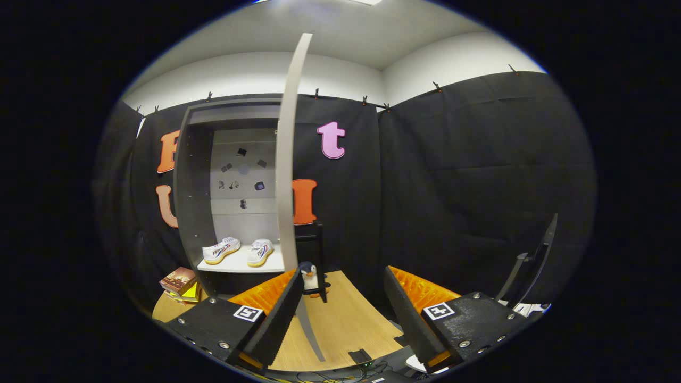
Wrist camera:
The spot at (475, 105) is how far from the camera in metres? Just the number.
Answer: 0.573
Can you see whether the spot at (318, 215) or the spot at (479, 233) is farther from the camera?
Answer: spot at (318, 215)
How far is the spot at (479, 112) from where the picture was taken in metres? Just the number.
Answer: 0.569
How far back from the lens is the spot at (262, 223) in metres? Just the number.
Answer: 0.713
